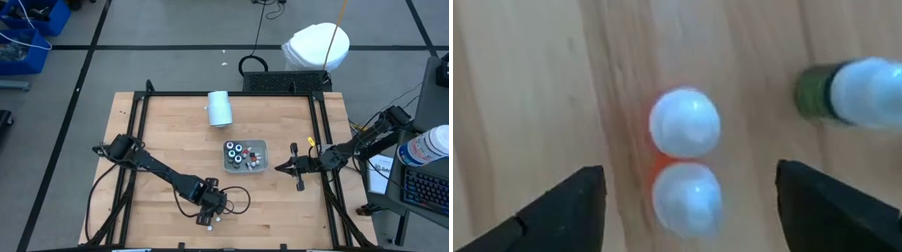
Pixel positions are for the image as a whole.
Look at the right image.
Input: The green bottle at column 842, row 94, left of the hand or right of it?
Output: right
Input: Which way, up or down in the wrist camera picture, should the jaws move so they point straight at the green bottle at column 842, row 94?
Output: up
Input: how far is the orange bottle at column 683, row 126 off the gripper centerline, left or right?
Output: left by 0.2 cm
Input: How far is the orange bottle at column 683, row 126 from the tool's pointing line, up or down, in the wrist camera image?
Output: up by 1.7 cm
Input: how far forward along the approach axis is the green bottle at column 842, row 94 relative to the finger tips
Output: ~0.6 cm
